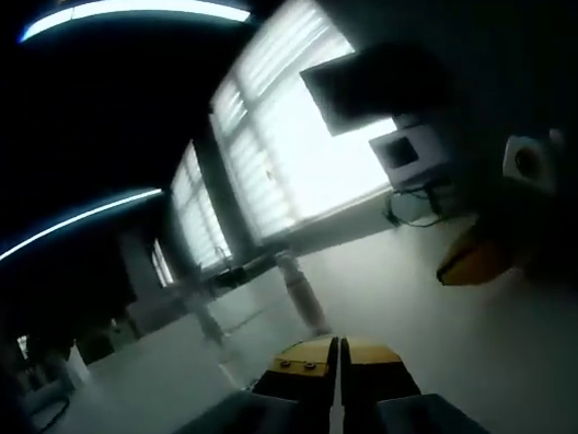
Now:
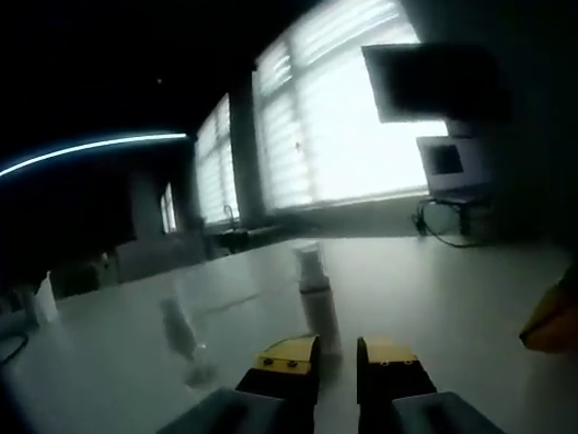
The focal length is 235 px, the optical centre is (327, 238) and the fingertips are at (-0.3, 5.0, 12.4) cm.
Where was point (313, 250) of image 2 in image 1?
[287, 256]
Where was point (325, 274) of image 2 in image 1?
[299, 270]
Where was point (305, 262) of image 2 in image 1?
[284, 265]
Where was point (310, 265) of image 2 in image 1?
[286, 266]
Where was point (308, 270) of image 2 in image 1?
[287, 274]
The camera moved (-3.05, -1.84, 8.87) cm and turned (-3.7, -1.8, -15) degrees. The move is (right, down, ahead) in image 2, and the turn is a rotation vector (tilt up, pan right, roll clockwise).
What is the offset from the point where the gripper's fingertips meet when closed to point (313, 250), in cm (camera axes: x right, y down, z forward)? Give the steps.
Same point in image 1: (287, 256)
Lens distortion: small
Without the rotation = (287, 256) rotated by (3.7, 1.8, 15) degrees = (293, 231)
Disparity in x = 293 - 313 = -20 px
Pixels from centre = 293 - 327 = -34 px
Depth = (focal length * move right - pixels from centre * move ahead) / disparity = (235 * (-3.05) - (-34) * 8.87) / (-20) = (-716.75 - (-301.58)) / (-20) = -415.17 / (-20) = 20.8 cm
Right of the camera = (x - centre x) * depth / focal length = (313 - 327) * 20.8 / 235 = -1.2 cm
Down from the camera = (y - centre y) * depth / focal length = (250 - 238) * 20.8 / 235 = 1.1 cm
From the fingertips = (right, down, depth) - fingertips = (-1.2, 1.1, 20.8) - (-0.3, 5.0, 12.4) = (-0.9, -3.9, 8.4) cm
Is that point where the fingertips would close? no
